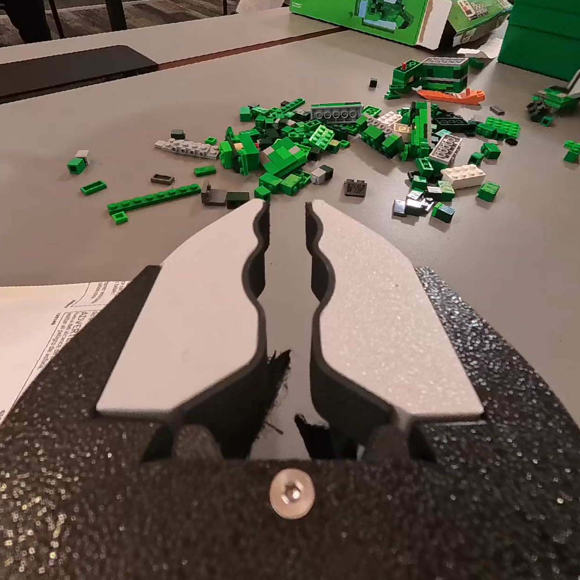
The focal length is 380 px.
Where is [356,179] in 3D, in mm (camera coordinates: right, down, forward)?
(55, -92, 293)

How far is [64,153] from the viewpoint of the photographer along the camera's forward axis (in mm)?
293

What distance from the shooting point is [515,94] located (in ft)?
1.406

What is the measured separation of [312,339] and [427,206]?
22.7 centimetres

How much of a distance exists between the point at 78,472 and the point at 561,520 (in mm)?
68

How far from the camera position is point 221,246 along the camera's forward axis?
0.101 meters

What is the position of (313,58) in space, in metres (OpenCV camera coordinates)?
(0.034, -0.320, 0.473)

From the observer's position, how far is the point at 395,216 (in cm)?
26.6

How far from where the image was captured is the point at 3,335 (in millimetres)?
166

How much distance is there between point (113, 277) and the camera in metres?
0.217

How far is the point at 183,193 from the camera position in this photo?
0.263 metres

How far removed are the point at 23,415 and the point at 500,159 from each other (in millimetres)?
378

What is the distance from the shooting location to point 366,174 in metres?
0.298

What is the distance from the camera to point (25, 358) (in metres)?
0.156

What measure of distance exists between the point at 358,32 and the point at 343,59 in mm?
156

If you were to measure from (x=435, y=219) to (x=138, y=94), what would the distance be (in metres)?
0.325

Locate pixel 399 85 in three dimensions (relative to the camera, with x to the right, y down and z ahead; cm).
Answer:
(12.7, -23.6, 39.7)
